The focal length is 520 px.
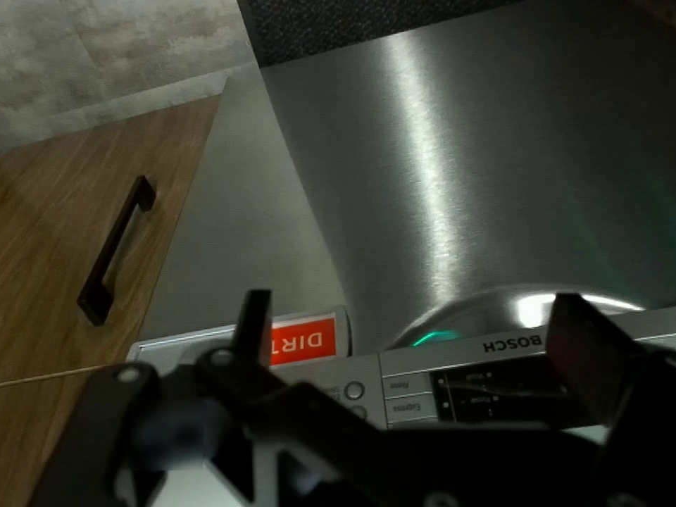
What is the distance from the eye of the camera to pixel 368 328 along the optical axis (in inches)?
14.89

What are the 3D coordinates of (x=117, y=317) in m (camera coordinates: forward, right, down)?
(0.483, -0.211, 0.061)

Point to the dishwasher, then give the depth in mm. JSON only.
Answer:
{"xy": [526, 177], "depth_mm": 472}

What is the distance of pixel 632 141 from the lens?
0.478 meters

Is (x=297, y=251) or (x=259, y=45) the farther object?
(x=259, y=45)

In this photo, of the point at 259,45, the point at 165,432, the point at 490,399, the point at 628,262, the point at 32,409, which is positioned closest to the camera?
the point at 165,432

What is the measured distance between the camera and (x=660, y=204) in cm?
40.9

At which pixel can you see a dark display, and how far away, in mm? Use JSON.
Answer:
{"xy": [501, 387], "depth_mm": 306}

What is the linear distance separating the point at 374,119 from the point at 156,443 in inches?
22.18

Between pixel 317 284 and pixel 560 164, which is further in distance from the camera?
pixel 560 164

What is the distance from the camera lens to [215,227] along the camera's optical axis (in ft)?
1.710

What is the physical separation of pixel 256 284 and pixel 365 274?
0.095m

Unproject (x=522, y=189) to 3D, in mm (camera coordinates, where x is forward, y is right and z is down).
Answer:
(459, 160, -56)

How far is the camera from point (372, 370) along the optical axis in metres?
0.331

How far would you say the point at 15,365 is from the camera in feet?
1.518

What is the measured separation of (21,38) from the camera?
2.888ft

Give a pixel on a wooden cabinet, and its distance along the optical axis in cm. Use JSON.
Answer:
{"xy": [41, 232], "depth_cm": 64.4}

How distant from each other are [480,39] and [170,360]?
614 millimetres

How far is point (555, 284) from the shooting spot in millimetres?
371

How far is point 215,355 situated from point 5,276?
23.33 inches
